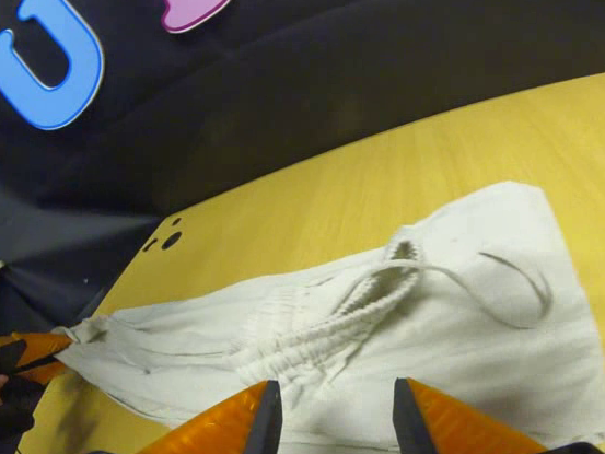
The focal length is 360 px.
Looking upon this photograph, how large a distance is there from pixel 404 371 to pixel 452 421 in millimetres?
99

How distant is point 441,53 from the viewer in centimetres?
39.2

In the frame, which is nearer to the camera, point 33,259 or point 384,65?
point 384,65

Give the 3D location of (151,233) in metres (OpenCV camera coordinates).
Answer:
(-0.359, 0.016, 0.783)

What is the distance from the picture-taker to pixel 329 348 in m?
0.224

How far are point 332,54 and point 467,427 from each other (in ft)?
1.569

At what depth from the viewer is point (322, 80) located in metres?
0.460

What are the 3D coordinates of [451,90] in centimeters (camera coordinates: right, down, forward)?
(20.8, -22.4, 43.5)

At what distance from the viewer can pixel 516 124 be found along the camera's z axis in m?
0.356

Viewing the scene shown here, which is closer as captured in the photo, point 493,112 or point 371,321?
point 371,321

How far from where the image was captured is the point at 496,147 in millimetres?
346

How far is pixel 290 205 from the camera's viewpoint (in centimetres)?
48.3

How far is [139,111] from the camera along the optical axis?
53.2 cm

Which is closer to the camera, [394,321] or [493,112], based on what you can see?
[394,321]

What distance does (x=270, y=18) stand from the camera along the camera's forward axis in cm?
39.1

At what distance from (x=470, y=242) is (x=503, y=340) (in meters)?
0.092

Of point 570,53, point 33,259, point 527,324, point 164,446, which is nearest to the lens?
point 164,446

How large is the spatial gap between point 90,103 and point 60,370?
0.493m

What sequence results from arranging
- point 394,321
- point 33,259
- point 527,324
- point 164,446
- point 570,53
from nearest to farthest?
point 164,446
point 527,324
point 394,321
point 570,53
point 33,259

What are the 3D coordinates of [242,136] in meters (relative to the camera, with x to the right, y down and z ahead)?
(-0.101, -0.169, 0.558)

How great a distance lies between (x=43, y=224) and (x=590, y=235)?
3.262ft

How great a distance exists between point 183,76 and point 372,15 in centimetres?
29.4

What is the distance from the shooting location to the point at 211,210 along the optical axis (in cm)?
65.0
